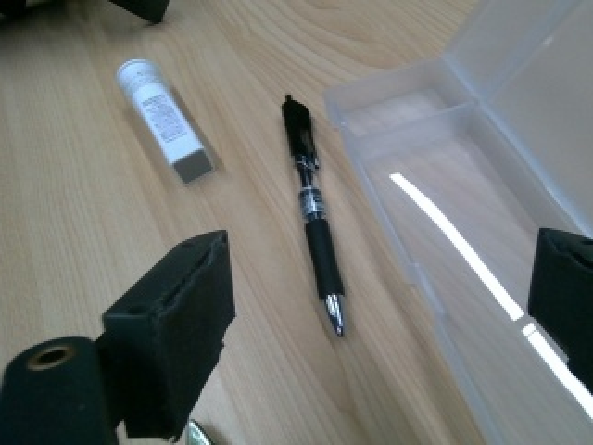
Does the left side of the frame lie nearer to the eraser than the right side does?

yes

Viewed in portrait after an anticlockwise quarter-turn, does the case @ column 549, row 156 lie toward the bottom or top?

top

